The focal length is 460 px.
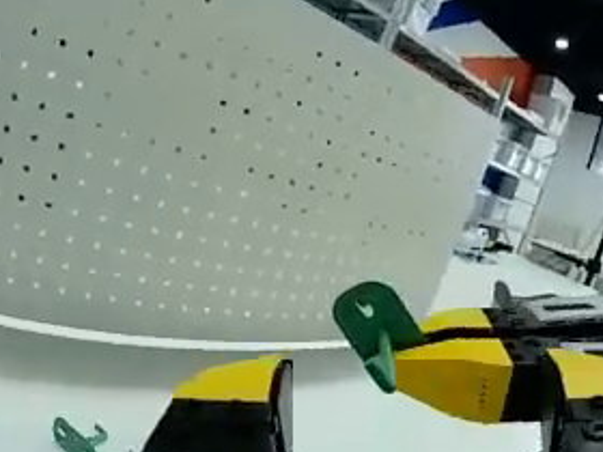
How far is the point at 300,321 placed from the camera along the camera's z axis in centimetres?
55.1

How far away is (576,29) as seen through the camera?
11.809 feet

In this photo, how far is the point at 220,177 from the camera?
42.4 cm

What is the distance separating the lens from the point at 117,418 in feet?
1.078

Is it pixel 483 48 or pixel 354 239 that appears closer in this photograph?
pixel 354 239

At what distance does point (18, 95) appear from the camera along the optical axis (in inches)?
11.85

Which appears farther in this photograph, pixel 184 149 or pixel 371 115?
pixel 371 115

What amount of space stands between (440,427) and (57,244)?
1.412 ft

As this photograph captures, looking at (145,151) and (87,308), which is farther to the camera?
(87,308)

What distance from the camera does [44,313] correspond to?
378mm

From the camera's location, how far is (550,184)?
16.588ft

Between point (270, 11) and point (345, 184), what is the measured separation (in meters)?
0.208

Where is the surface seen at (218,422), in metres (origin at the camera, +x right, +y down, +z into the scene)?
(-0.018, 0.040, 0.086)

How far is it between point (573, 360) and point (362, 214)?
45.2cm

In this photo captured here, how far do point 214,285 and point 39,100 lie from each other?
247 millimetres

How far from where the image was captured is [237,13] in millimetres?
366

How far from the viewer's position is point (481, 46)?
404.2 centimetres

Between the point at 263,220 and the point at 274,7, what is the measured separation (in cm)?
20.9

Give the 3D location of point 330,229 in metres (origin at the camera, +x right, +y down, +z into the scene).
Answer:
(0.033, 0.004, 0.519)

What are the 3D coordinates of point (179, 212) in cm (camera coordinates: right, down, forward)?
(-11.4, -1.0, 41.6)

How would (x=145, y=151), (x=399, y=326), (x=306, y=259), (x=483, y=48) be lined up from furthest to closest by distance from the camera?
(x=483, y=48), (x=306, y=259), (x=145, y=151), (x=399, y=326)

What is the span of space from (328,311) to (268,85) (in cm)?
29.3

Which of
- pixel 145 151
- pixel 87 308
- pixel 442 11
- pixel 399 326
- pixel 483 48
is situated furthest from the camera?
pixel 483 48
